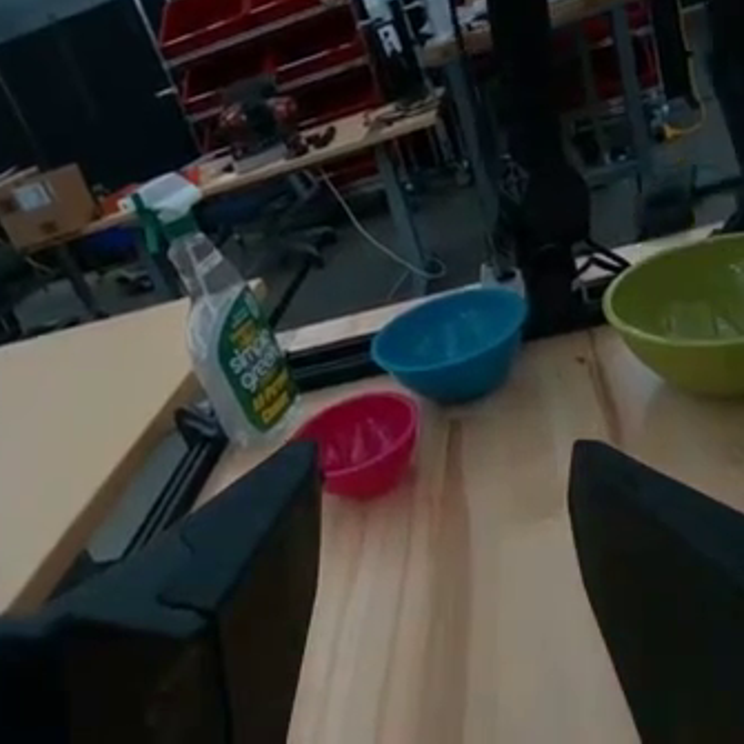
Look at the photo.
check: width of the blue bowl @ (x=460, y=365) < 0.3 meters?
Yes
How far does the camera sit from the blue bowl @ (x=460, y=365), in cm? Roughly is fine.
63 centimeters
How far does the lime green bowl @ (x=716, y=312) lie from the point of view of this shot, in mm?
624 millimeters
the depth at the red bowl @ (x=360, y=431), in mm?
640 millimeters
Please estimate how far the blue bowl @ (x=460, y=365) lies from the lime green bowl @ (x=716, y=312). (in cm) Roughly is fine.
23 centimeters
